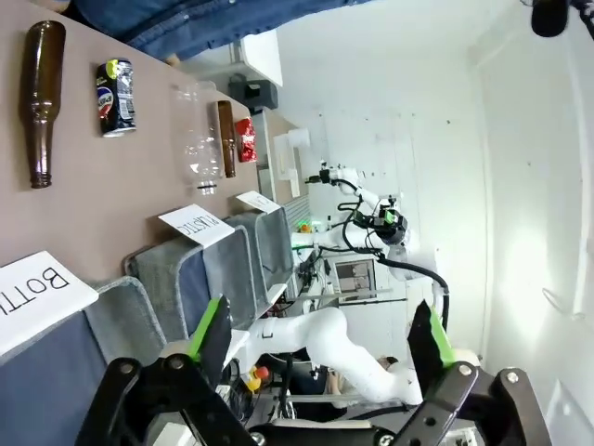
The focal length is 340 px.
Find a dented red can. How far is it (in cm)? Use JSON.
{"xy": [246, 139], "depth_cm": 92.9}
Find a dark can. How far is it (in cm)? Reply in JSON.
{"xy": [115, 84], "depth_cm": 37.5}
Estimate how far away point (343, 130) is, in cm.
276.6
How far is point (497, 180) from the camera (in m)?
2.427
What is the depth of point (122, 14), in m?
0.464
